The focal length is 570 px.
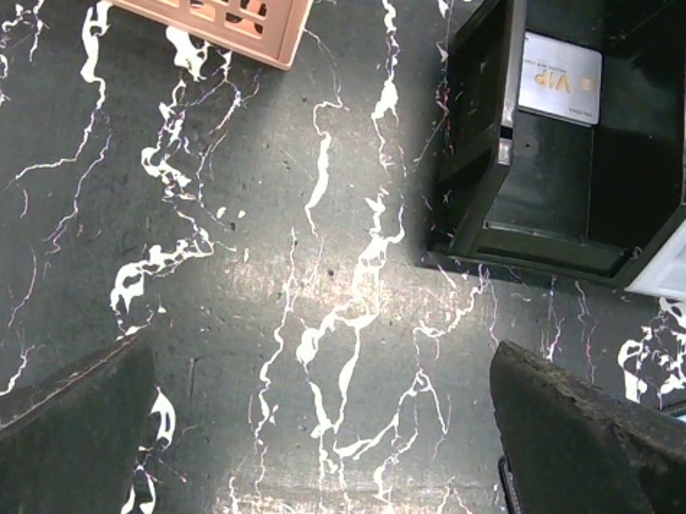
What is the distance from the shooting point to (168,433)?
301 mm

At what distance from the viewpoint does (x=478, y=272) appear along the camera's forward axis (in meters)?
0.359

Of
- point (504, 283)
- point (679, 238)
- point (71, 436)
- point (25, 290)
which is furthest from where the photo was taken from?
point (504, 283)

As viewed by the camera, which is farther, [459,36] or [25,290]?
[459,36]

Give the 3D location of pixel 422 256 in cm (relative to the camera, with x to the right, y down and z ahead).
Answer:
(4.9, 0.0, 35.2)

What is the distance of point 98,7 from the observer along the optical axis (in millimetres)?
329

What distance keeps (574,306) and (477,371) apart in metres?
0.081

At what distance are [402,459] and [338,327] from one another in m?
0.087

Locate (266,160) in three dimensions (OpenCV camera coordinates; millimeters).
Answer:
(-46, -57, 338)

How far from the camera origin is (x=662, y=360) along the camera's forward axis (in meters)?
0.381

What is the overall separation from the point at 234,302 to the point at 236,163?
0.268ft

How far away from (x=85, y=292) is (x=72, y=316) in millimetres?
15

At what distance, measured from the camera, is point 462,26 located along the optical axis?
0.364m

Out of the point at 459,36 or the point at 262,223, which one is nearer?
the point at 262,223

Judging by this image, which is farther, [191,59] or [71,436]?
[191,59]

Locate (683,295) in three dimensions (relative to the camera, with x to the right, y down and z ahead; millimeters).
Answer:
(211, 24, 353)

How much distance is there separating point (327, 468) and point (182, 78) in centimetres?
24.2

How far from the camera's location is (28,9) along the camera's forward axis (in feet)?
1.047

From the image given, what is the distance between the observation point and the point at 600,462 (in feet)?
0.289

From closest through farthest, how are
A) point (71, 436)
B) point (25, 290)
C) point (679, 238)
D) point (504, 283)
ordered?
point (71, 436), point (25, 290), point (679, 238), point (504, 283)

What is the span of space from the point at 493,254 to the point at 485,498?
14.7 centimetres

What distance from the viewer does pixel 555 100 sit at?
38.4 cm

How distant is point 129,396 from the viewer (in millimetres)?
126
